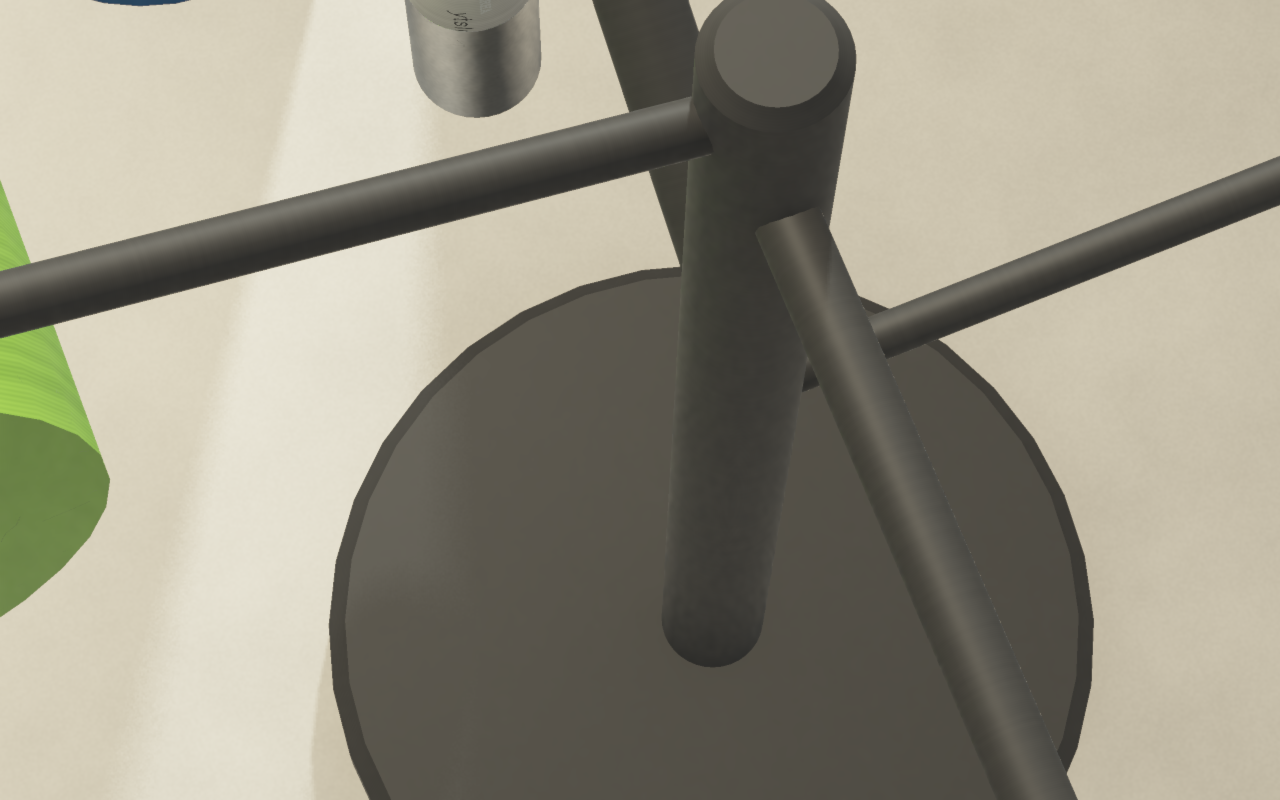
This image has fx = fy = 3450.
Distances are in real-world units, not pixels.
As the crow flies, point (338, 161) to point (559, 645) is ten centimetres.
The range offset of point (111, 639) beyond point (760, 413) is fourteen centimetres.
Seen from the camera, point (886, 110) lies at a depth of sixty-three centimetres.
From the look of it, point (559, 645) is fifty-eight centimetres from the camera.
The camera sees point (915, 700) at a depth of fifty-eight centimetres.
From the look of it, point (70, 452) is forty centimetres from the camera.
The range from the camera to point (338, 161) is sixty-two centimetres.
